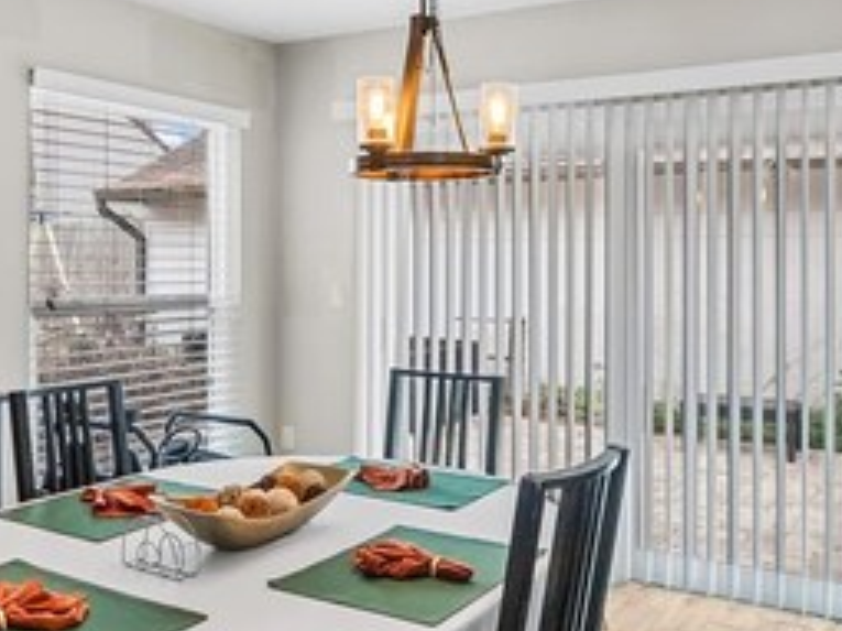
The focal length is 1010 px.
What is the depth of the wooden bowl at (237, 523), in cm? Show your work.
Endpoints: (171, 522), (348, 471)
Actual size ≈ 36.8 cm
Size in the image = √((348 − 171)² + (522 − 471)²) = 184 px
Depth = focal length × actual size ÷ size in the image = 1010 × 36.8 ÷ 184 = 202.0 cm
